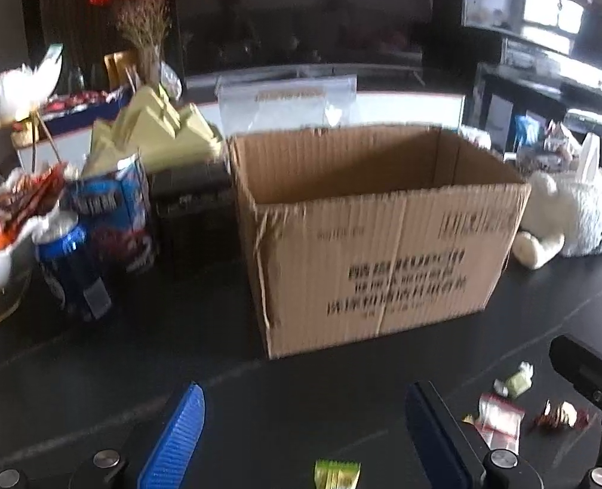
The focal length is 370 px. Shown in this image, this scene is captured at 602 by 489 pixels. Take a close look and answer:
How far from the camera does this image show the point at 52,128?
3.857 ft

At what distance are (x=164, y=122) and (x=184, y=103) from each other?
102.1 centimetres

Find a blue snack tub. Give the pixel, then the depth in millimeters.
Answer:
(118,209), 358 millimeters

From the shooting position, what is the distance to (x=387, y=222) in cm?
24.6

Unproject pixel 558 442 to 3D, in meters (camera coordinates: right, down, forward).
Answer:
(0.220, 0.158, 0.219)

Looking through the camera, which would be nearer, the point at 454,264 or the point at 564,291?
the point at 454,264

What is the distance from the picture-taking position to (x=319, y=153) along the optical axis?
0.362 meters

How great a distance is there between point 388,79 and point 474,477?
5.862 ft

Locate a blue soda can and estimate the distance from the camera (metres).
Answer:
(70, 269), 0.302 metres

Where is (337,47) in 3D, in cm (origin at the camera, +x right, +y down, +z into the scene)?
(16.5, -92.2, 152.7)

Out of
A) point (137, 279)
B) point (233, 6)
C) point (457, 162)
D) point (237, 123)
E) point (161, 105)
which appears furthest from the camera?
point (233, 6)

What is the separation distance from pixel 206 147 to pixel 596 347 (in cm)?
54.5

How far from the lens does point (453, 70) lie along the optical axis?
1537 mm

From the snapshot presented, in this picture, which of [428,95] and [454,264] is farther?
[428,95]

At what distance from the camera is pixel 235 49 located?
57.15 inches

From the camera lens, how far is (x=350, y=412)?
0.264m

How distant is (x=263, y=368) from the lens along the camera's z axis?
30.2 centimetres

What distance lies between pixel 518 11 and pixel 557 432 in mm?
1996

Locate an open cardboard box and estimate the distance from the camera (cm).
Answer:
(375, 227), 24.6 cm

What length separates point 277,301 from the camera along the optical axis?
26.7 centimetres
